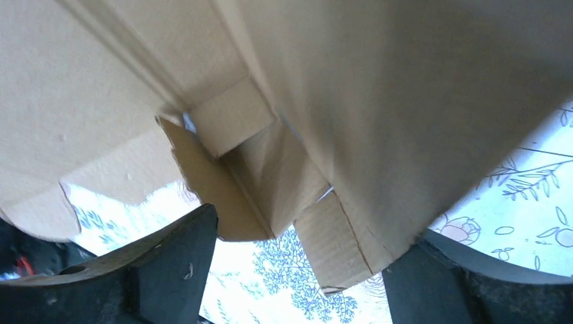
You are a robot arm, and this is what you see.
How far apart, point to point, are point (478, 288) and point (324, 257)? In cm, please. 12.3
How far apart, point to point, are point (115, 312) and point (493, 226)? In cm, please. 17.1
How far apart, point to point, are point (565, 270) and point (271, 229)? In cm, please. 15.0
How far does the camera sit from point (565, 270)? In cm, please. 15.2
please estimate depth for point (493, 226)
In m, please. 0.163
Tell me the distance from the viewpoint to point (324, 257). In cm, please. 18.0
